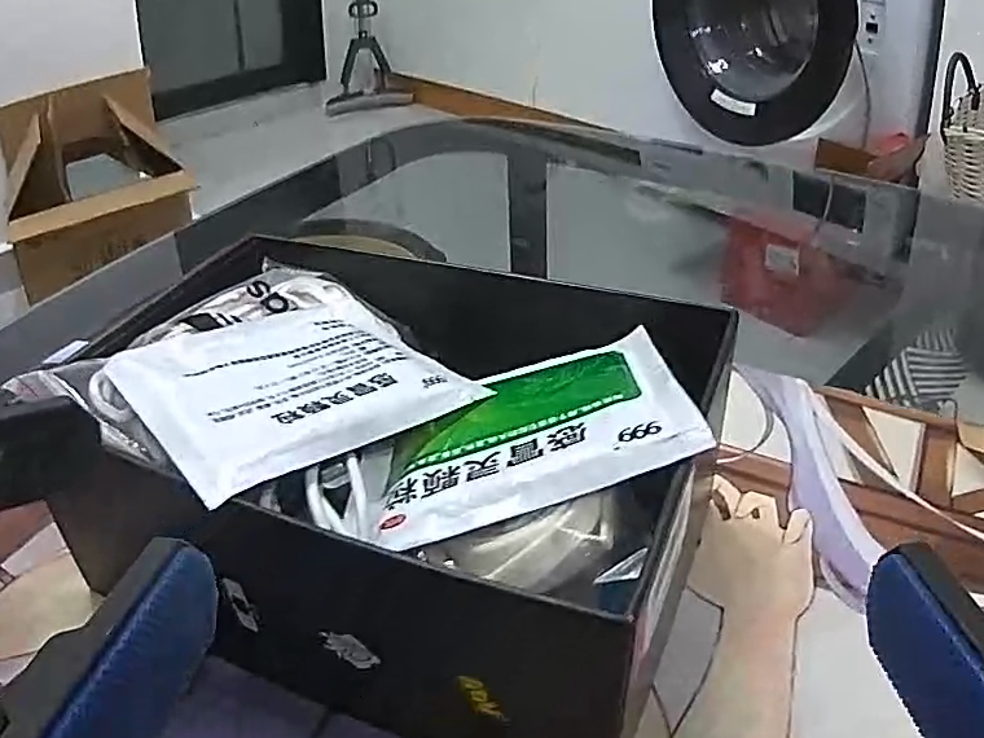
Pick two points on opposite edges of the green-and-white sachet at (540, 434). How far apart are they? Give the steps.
Physical size ≈ 7.2 cm
Endpoints: (392, 484), (683, 387)
Size in pixels = √((683 - 392)² + (484 - 387)²) = 307 px
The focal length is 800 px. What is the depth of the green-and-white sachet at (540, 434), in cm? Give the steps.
Distance = focal length · physical size / size in pixels = 800 · 7.2 / 307 = 18.8 cm
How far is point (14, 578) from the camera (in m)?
0.218
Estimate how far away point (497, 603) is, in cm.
13.7
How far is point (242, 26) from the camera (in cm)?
215.1
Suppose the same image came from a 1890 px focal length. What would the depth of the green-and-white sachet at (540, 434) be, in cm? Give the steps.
Distance = focal length · physical size / size in pixels = 1890 · 7.2 / 307 = 44.3 cm
